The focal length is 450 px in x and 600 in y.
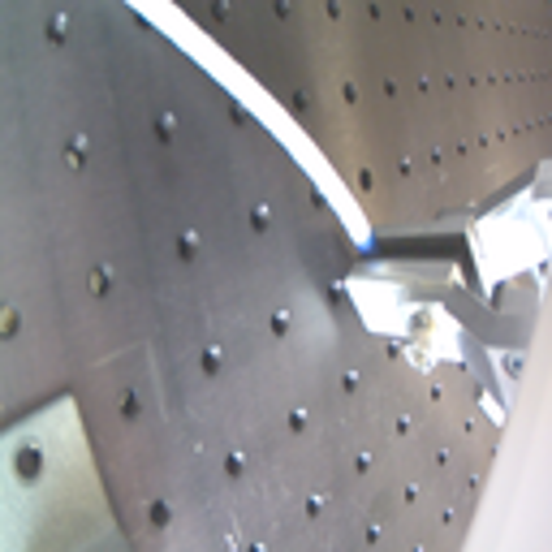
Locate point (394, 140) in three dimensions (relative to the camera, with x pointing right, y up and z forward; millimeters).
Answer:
(49, 41, 174)

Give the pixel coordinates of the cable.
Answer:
(260,109)

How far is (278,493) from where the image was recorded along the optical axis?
13.6 centimetres

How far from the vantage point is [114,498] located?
0.348 feet

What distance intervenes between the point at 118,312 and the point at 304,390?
6.3 cm

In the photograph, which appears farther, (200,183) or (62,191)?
(200,183)

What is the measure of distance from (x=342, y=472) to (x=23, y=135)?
0.420ft

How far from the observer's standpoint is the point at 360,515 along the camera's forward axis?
0.158 meters

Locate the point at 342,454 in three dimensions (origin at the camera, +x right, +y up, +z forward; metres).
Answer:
(0.025, -0.048, 0.153)

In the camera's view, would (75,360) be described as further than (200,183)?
No

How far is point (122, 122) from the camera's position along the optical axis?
0.110 m

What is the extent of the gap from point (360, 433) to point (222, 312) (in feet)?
0.217

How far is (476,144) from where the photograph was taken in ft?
0.707

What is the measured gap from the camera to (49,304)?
9.8cm

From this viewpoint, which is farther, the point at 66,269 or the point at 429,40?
the point at 429,40

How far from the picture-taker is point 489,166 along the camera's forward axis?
0.732ft

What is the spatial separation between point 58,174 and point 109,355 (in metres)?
0.036

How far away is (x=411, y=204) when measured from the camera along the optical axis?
179 millimetres
